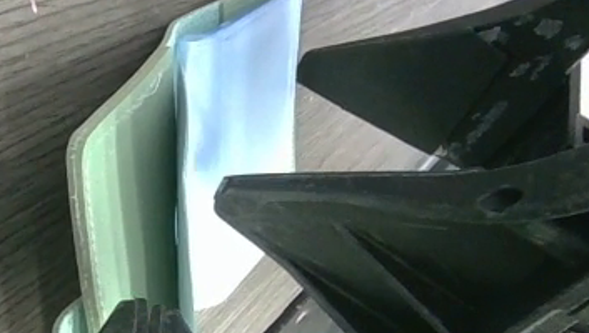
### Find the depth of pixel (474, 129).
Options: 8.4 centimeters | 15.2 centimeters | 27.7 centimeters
27.7 centimeters

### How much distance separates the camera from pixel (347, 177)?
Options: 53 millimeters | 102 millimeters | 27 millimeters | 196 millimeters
196 millimeters

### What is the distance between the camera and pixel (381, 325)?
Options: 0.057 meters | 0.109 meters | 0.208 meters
0.208 meters

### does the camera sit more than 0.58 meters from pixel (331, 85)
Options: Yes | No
No

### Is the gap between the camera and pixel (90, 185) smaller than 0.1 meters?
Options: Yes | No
No

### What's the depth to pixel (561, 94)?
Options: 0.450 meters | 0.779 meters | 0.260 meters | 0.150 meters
0.260 meters

